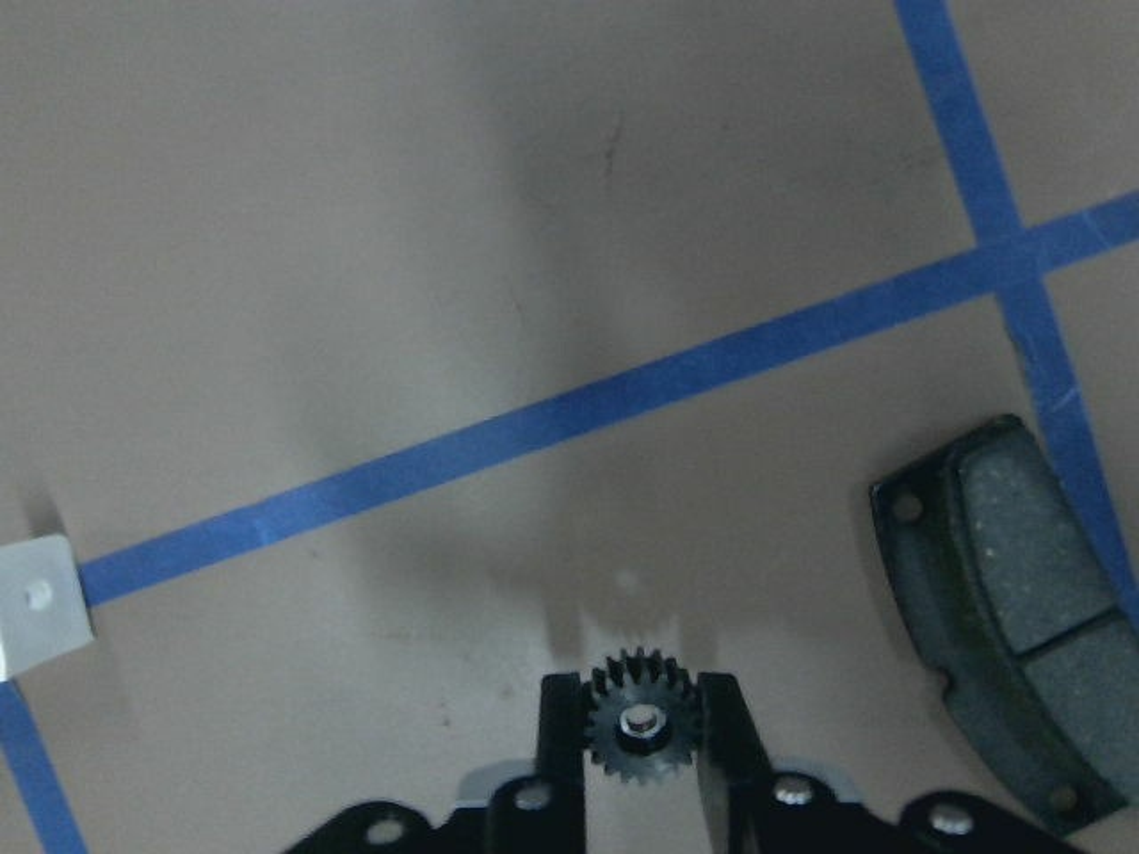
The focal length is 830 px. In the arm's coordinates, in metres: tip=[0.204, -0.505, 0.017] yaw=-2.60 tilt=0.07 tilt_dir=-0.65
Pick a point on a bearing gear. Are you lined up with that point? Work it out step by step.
Bearing gear: pixel (643, 721)
Where the gripper would land: (638, 726)
Offset right in the image ~ 0.000 m
Offset up in the image ~ 0.004 m
Image right, in the arm's axes = (cos(yaw), sin(yaw)) = (cos(-2.60), sin(-2.60)) = (-0.857, -0.516)
Image up, in the arm's axes = (-sin(yaw), cos(yaw)) = (0.516, -0.857)
Move = offset right * image right + offset up * image up = 0.000 * (-0.857, -0.516) + 0.004 * (0.516, -0.857) = (0.002, -0.003) m
Goal = tip + move = (0.204, -0.505) + (0.002, -0.003) = (0.206, -0.508) m
Distance to move = sqrt(0.002**2 + (-0.003)**2) = 0.004 m
Lined up (within 0.02 m)? 0.004 < 0.02, so yes
